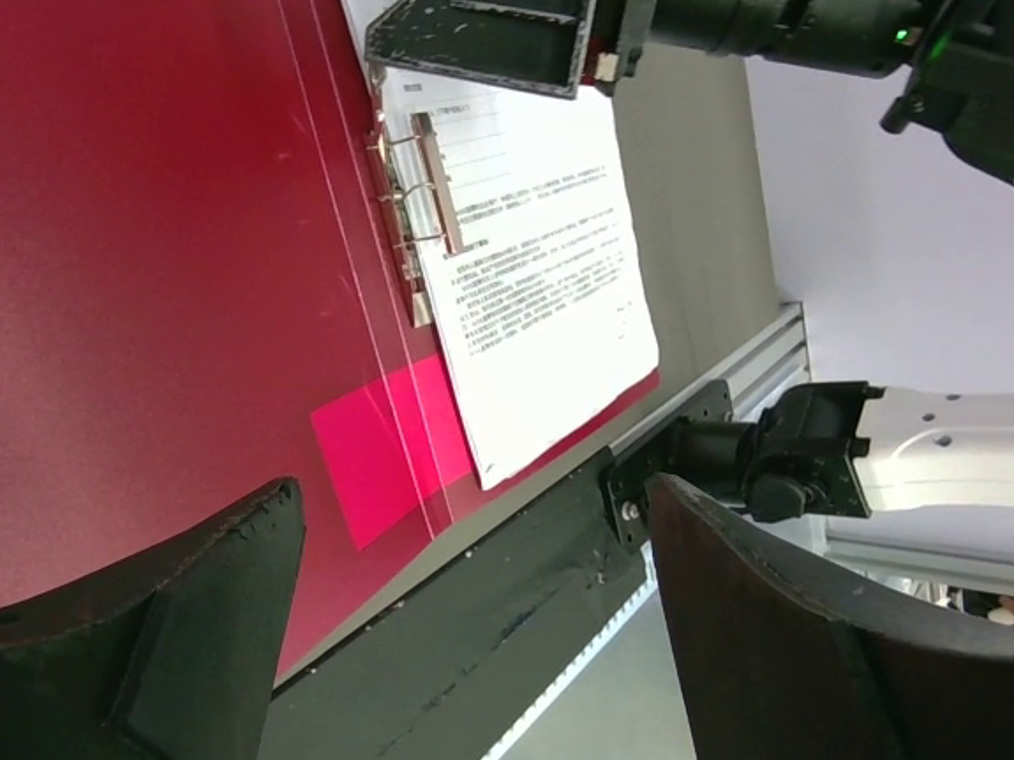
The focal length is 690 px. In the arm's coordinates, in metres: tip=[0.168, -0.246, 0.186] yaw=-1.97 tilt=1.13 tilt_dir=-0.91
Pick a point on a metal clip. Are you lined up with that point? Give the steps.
Metal clip: pixel (410, 208)
Where the gripper would land if lowered straight down: (164, 465)
Gap right in the image ≈ 0.118 m
Gap up in the image ≈ 0.127 m
Image right, in the arm's axes = (cos(yaw), sin(yaw)) = (cos(-1.97), sin(-1.97)) = (-0.389, -0.921)
Image up, in the arm's axes = (-sin(yaw), cos(yaw)) = (0.921, -0.389)
Move = gap right × image right + gap up × image up = 0.118 × (-0.389, -0.921) + 0.127 × (0.921, -0.389) = (0.071, -0.158) m
Target = tip + move = (0.168, -0.246) + (0.071, -0.158) = (0.239, -0.404) m
Length of the move = √(0.071² + (-0.158)²) = 0.173 m
Lined up (within 0.02 m)? 0.173 ≥ 0.02, so no
